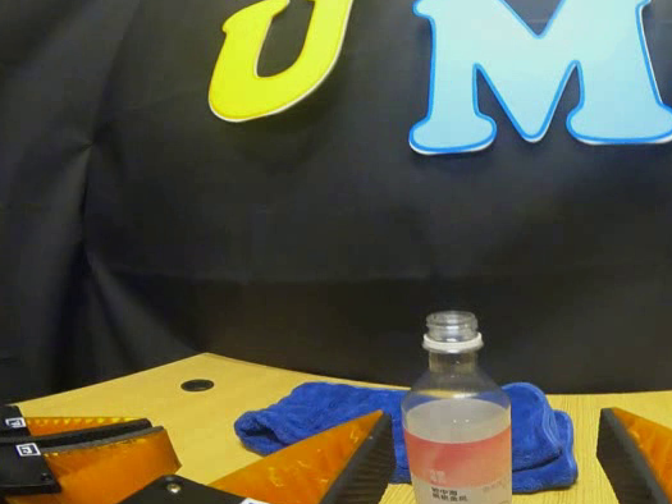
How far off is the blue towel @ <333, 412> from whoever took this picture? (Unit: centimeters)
43.5 centimeters
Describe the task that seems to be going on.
The gripper seems to be moving in to grasp the bottle on the table.
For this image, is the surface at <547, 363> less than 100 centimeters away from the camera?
Yes
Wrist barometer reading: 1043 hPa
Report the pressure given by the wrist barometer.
1043 hPa
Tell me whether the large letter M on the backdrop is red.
No, the letter M is light blue.
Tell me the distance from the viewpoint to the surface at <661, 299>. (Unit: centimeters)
37.0 centimeters
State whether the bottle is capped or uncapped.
Uncapped
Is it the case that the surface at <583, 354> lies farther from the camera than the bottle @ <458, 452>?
Yes
